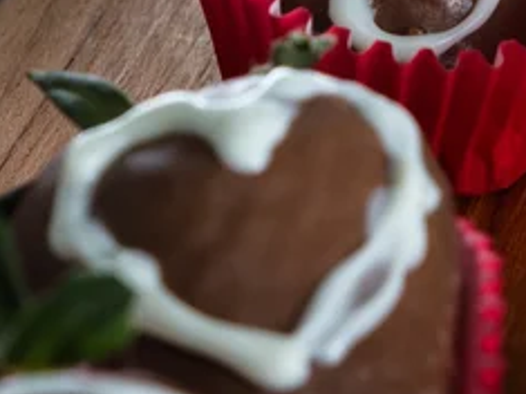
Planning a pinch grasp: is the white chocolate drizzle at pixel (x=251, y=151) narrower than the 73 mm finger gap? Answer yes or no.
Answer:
yes
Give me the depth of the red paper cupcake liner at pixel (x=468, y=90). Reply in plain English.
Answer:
The red paper cupcake liner at pixel (x=468, y=90) is at a depth of 383 mm.
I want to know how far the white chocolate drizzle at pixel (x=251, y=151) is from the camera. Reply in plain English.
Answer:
The camera sees the white chocolate drizzle at pixel (x=251, y=151) at a depth of 327 mm.
